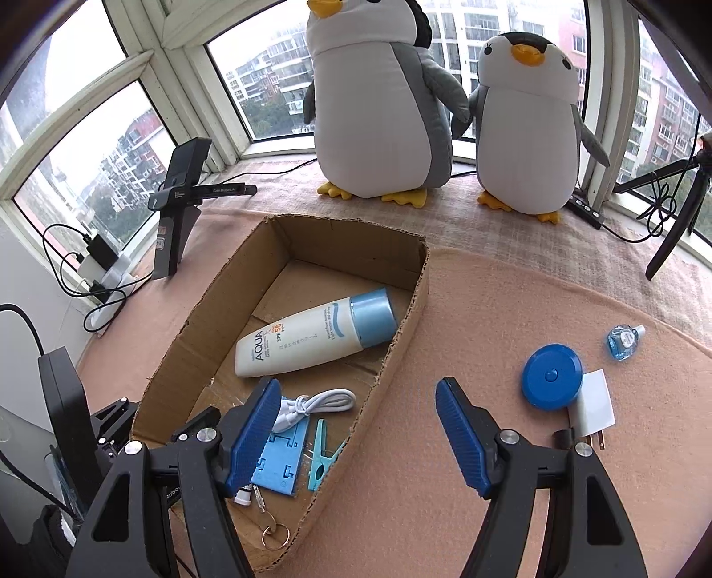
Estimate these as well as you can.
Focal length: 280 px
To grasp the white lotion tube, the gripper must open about 4.3 cm.
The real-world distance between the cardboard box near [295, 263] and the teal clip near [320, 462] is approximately 20.0 cm.
